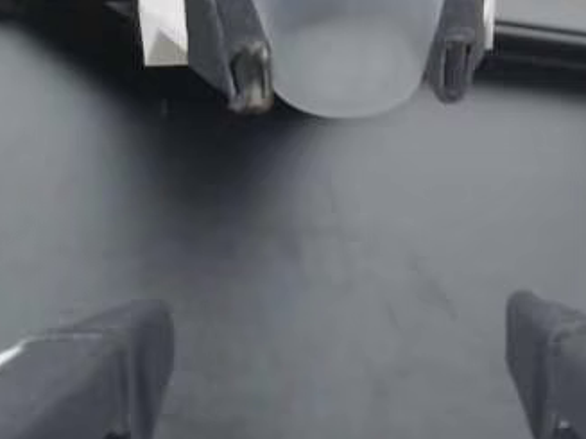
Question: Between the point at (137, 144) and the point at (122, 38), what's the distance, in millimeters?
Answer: approx 86mm

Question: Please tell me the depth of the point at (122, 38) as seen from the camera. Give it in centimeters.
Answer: I'd estimate 55.5cm.

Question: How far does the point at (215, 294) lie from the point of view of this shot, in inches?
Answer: 16.6in, roughly.

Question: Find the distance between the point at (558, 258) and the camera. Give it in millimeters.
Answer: 465mm from the camera.

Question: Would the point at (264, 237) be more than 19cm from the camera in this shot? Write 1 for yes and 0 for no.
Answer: 1

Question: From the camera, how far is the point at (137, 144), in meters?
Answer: Close to 0.490m.

